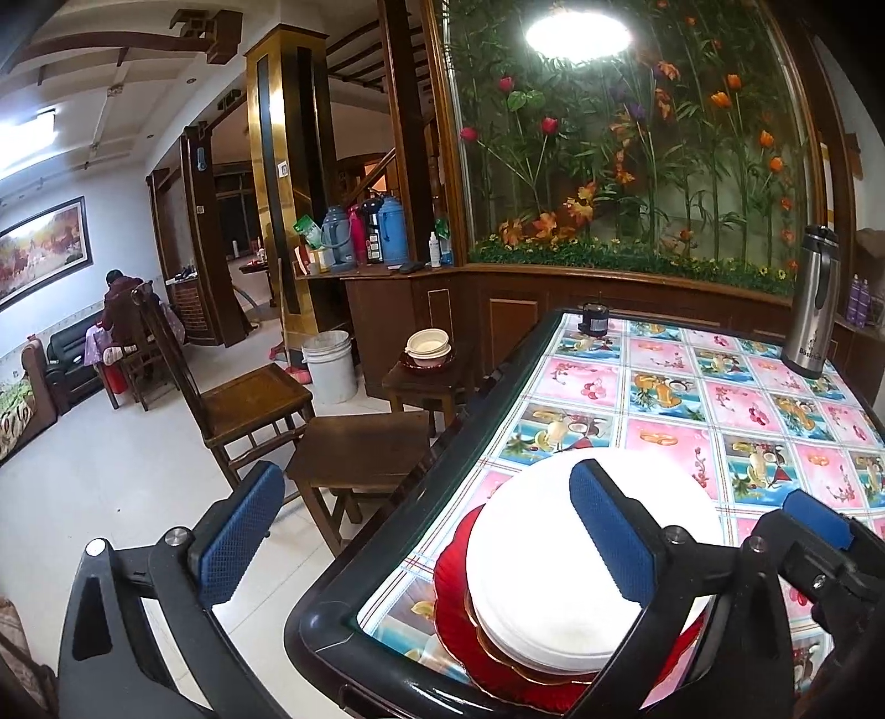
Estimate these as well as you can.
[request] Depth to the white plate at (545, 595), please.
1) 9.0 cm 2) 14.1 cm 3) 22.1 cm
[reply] 2
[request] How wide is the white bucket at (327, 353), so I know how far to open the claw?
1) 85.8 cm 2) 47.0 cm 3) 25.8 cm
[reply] 3
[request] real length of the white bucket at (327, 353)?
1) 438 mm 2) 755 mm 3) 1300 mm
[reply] 1
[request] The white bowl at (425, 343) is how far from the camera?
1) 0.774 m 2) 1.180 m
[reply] 2
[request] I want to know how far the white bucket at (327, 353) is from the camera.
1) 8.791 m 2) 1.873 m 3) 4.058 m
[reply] 2
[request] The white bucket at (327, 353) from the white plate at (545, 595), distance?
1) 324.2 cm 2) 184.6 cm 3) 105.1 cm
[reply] 2
